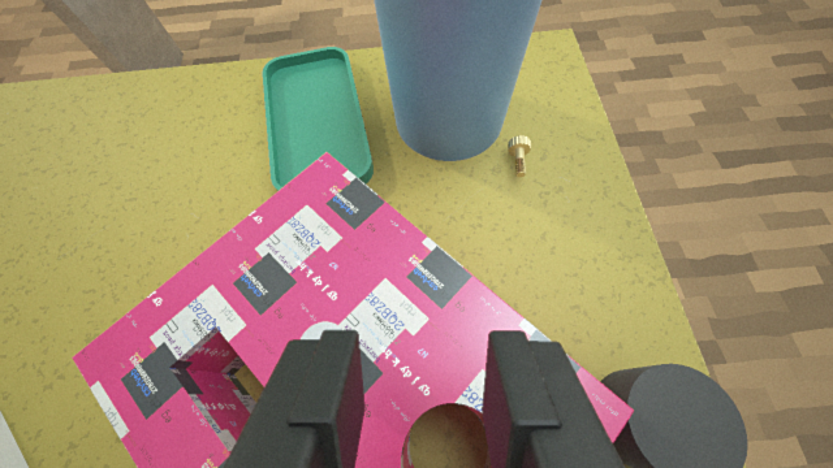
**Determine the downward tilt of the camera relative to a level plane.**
Around 66°

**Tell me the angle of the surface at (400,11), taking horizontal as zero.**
Around 88°

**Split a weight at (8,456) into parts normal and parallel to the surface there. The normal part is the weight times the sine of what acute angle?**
Around 0°

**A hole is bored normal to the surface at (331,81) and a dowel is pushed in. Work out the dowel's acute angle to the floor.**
Around 90°

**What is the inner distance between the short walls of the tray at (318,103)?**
Around 118 millimetres

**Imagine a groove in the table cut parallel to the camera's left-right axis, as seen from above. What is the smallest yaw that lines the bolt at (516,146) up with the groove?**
Around 86°

